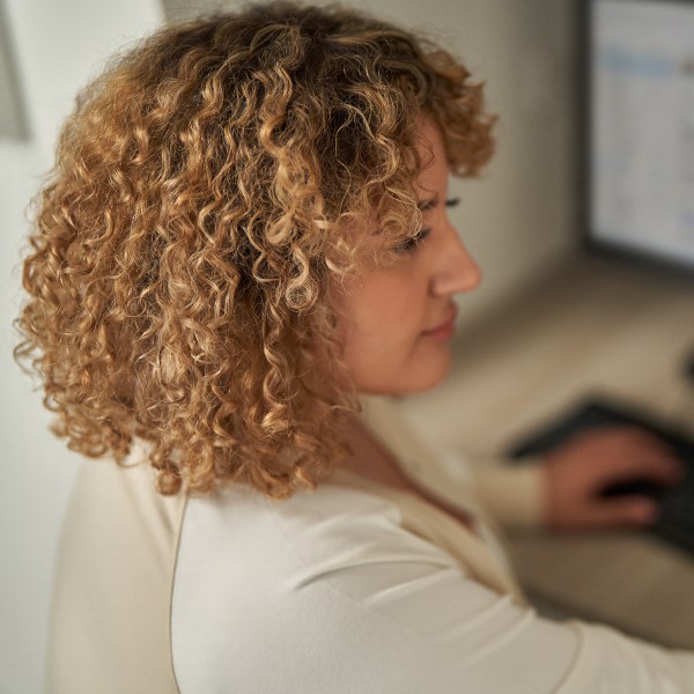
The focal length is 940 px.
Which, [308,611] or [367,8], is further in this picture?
[367,8]

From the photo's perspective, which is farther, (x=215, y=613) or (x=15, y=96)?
(x=15, y=96)

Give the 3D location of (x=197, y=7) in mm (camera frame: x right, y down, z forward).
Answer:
(-134, -305, 842)

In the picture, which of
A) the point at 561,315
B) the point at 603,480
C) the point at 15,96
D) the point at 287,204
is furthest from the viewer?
the point at 561,315

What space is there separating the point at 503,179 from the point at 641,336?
11.6 inches

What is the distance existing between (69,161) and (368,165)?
223 millimetres

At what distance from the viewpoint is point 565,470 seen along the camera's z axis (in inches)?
43.0

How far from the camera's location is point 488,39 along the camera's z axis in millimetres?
1227

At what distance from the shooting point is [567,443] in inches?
44.8

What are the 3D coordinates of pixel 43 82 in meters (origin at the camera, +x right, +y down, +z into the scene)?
(-0.29, -0.25, 0.90)

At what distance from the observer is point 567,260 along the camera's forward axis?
1.51m

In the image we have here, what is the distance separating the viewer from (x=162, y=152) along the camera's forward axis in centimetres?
62

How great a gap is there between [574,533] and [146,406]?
1.82 ft

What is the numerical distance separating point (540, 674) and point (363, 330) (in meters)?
0.27

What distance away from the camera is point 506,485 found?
1.08 metres

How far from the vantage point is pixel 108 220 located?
639 mm

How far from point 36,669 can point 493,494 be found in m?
0.53

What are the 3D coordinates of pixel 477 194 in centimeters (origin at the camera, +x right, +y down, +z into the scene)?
(18, -21, 129)

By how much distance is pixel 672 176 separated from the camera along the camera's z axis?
119 cm

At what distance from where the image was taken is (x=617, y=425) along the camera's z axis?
1.14 metres

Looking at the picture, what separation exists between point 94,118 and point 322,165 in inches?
7.2

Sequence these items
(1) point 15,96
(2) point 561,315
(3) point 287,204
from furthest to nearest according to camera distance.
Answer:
(2) point 561,315 → (1) point 15,96 → (3) point 287,204

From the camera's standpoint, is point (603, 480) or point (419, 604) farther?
point (603, 480)
